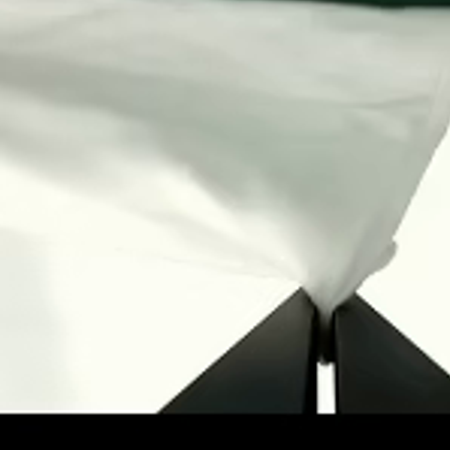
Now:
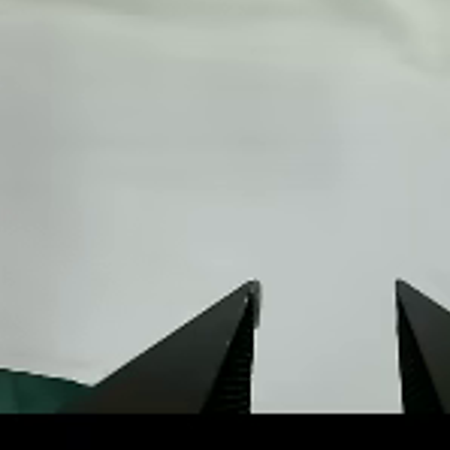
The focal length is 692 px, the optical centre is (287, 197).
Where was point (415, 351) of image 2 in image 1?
on the gripper
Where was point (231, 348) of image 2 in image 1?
on the gripper
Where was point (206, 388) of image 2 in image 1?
on the gripper
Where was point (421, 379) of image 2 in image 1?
on the gripper
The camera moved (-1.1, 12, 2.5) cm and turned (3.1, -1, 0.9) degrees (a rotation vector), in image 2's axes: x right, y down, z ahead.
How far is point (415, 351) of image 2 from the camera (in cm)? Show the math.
Match in image 1: it moves with the camera, so can't triangulate
Depth ≈ 15.4 cm
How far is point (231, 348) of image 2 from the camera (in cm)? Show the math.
Match in image 1: it moves with the camera, so can't triangulate
Depth ≈ 13.3 cm
